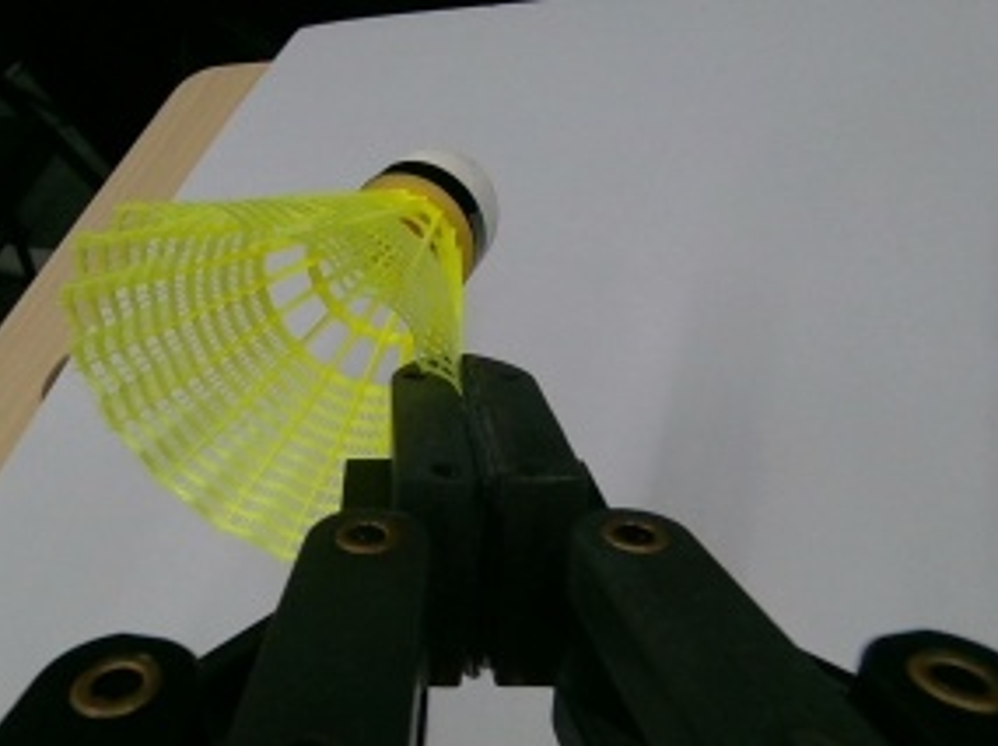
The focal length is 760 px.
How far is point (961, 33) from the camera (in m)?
0.291
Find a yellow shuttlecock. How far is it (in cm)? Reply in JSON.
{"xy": [187, 323], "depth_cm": 12.7}
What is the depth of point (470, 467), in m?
0.086
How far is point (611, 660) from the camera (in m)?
0.065
